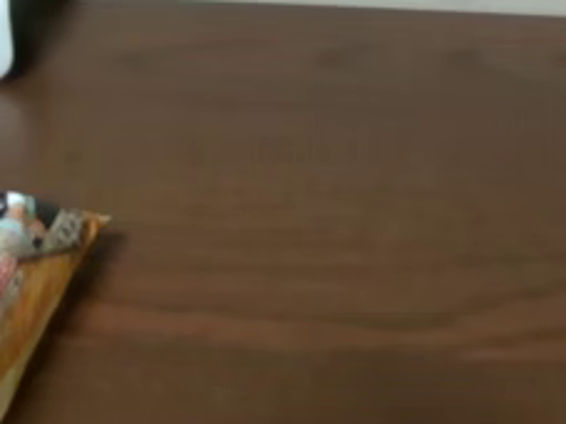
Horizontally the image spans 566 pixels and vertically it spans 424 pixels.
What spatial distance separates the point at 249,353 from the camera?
1.051ft

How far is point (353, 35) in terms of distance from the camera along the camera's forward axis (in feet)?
1.754

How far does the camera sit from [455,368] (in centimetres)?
31.4

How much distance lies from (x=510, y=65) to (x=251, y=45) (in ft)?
0.552

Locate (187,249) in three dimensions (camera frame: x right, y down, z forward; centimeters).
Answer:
(-4.2, 1.6, 36.8)

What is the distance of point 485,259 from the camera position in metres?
0.362

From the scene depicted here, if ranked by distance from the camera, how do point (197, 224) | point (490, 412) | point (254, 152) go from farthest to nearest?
point (254, 152) → point (197, 224) → point (490, 412)

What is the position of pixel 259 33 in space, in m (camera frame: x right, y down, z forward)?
(-0.016, -0.121, 0.537)

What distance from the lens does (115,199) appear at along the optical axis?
39.5 centimetres

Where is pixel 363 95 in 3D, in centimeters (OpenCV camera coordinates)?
(4.9, -7.0, 47.5)

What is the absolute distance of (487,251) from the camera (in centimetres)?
36.5

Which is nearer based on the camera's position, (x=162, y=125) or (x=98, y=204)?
(x=98, y=204)

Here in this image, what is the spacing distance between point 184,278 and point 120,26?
0.258m

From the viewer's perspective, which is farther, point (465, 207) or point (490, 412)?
point (465, 207)

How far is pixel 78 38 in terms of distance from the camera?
0.529 metres

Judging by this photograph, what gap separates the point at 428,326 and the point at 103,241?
0.150 m

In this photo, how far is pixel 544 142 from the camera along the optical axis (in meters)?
0.434

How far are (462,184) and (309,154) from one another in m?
0.082

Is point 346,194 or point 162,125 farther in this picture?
point 162,125

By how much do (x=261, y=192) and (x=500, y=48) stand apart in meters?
0.221

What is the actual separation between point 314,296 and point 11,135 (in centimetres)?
20.2

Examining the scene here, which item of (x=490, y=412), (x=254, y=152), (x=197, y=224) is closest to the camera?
(x=490, y=412)

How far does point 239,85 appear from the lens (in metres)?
0.482
